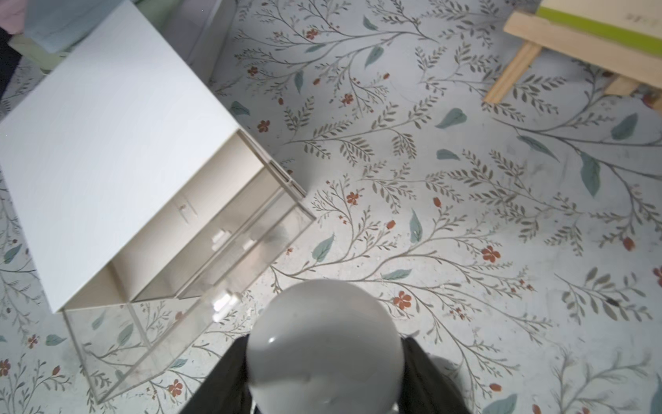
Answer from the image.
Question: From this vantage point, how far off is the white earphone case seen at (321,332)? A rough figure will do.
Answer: around 8 centimeters

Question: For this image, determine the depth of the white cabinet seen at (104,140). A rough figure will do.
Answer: around 18 centimeters

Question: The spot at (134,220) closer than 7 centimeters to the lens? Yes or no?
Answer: no

